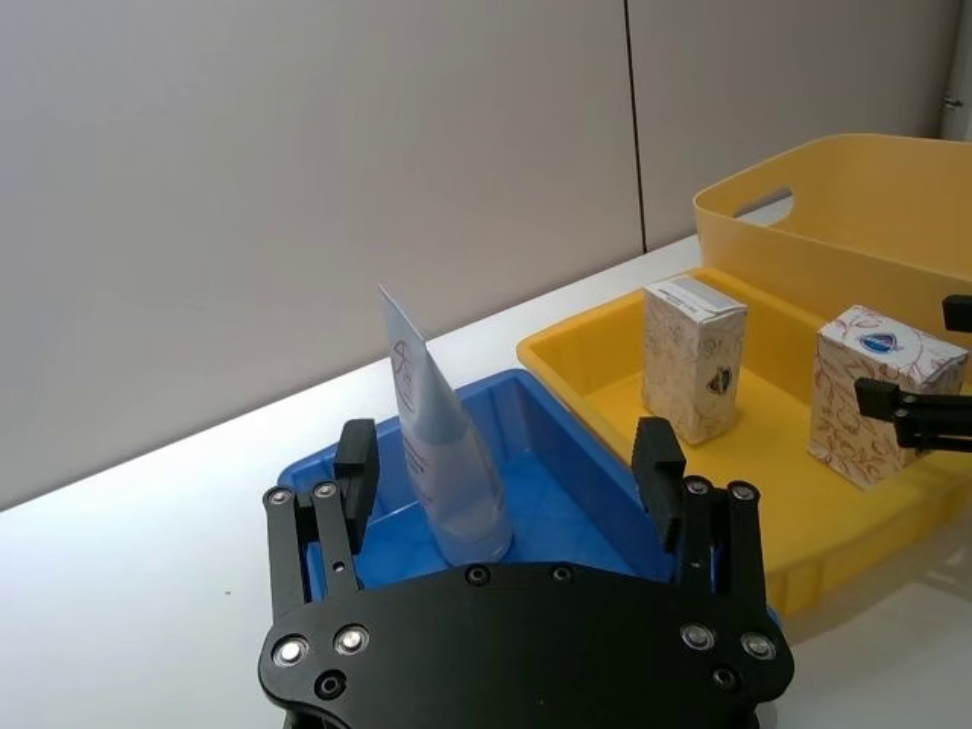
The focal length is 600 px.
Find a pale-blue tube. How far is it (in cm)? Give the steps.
Position in the image: (442, 456)
Edge pixels: (402, 440), (466, 412)
Apparent size = √((466 − 402)² + (440 − 412)²) = 70 px
Real size ≈ 3.3 cm
Distance from the camera = focal length × real size ÷ apparent size = 600 × 3.3 ÷ 70 = 28.3 cm
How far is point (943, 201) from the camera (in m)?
0.447
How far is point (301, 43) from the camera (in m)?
0.409
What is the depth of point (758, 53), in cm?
57.6
